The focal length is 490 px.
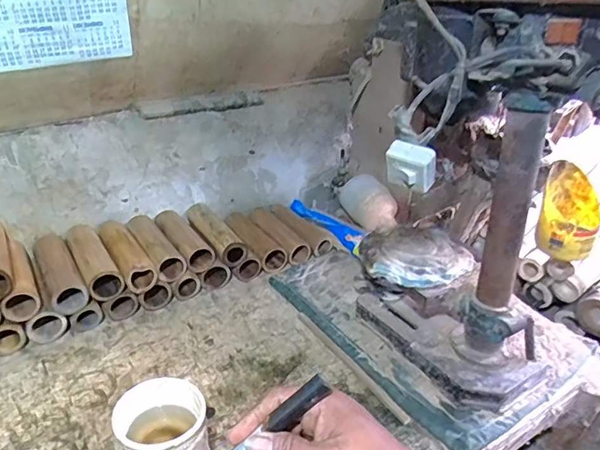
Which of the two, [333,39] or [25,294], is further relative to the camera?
[333,39]

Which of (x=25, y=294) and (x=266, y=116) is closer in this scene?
(x=25, y=294)

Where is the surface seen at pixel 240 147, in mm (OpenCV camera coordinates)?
(-125, -164, 1028)

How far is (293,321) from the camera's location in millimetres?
850

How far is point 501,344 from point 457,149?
1.239ft

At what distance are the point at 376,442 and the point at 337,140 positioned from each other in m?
0.912

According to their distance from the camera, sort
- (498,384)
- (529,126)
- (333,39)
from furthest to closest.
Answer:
(333,39), (498,384), (529,126)

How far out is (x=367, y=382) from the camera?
0.723m

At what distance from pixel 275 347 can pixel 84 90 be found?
0.552 meters

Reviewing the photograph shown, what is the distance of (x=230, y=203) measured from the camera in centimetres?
107.9

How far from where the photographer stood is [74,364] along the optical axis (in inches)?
29.18

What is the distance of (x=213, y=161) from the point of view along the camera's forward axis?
1.007 m

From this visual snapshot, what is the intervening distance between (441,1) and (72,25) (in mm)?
550

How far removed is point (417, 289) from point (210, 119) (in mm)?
532

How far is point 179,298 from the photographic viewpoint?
2.908 ft

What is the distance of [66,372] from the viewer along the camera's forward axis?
28.61 inches

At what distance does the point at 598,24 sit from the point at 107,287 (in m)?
0.763

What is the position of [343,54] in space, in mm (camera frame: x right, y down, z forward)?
(96, -373, 1062)

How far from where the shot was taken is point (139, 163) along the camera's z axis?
3.038 feet

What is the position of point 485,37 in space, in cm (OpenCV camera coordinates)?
(20.8, -21.0, 54.5)

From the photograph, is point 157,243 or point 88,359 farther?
point 157,243

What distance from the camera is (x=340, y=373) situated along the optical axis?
74.6 cm

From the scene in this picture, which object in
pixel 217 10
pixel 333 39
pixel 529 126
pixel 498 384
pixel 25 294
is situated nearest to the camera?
pixel 529 126
